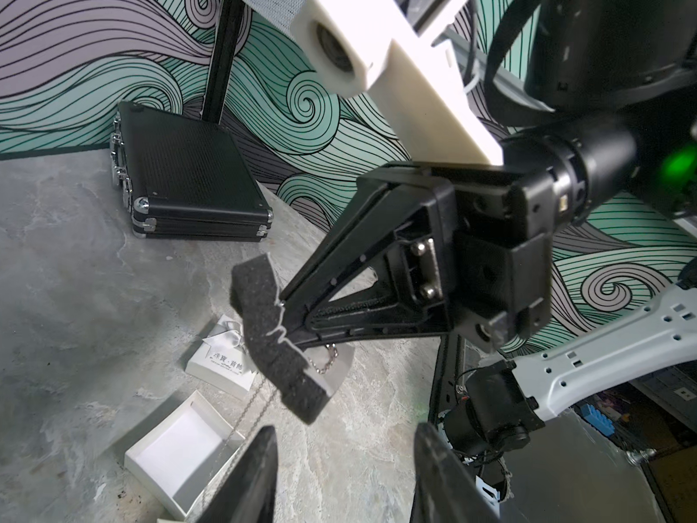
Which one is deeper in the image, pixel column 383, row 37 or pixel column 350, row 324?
pixel column 350, row 324
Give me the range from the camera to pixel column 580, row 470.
545 millimetres
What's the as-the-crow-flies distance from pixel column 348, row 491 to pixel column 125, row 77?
715 millimetres
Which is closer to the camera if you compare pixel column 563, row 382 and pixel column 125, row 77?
pixel column 563, row 382
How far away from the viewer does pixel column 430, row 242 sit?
114 millimetres
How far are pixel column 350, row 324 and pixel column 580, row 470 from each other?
691 millimetres
